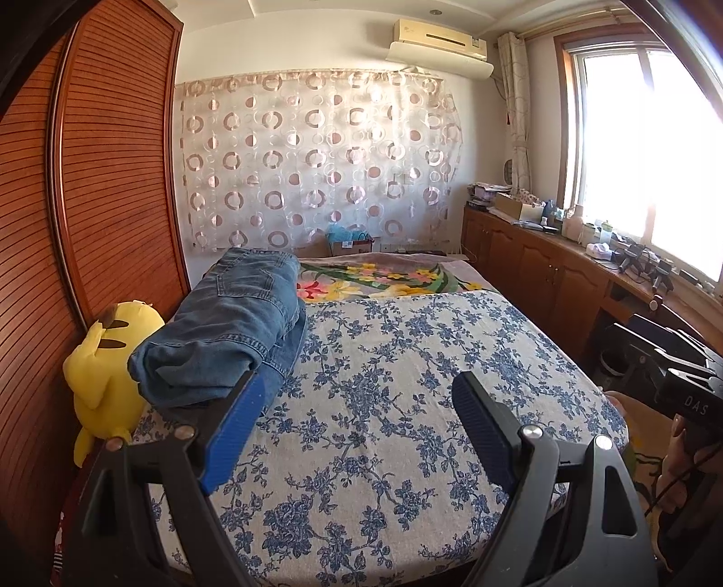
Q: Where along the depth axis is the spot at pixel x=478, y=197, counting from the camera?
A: 2.06 meters
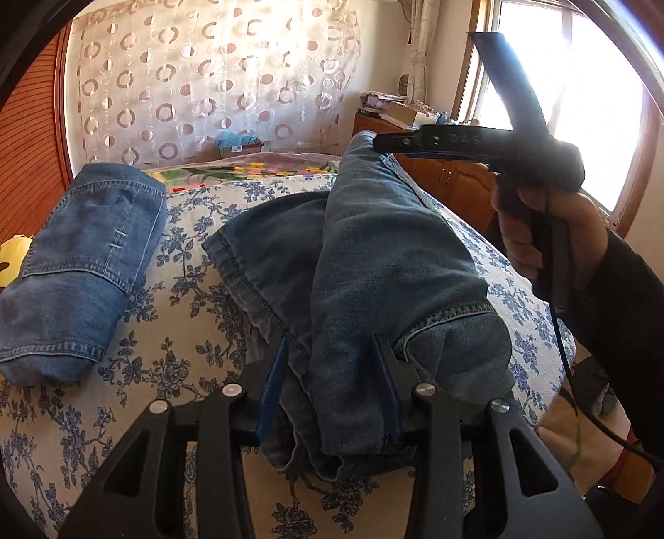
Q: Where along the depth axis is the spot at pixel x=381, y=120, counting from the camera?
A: 1.71 meters
